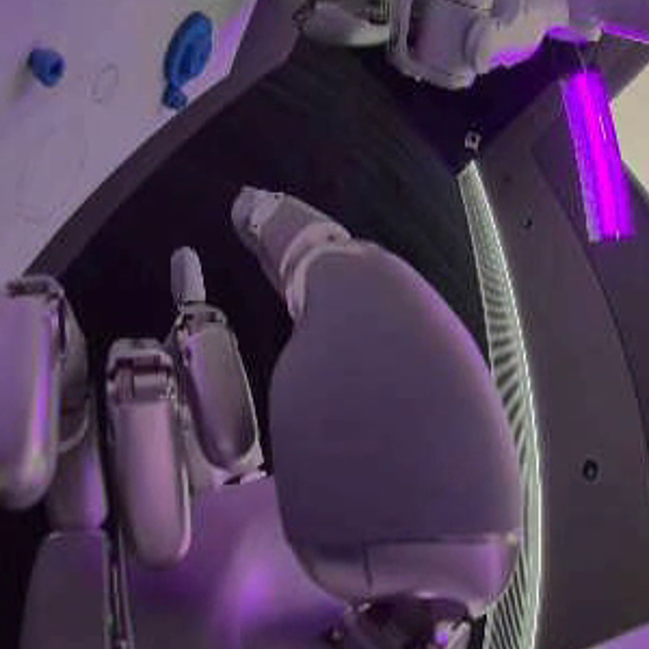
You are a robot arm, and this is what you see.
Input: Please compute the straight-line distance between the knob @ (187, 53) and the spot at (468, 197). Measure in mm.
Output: 3280
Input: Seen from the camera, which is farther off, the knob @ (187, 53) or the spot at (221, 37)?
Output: spot at (221, 37)
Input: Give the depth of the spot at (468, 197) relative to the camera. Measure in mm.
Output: 2869
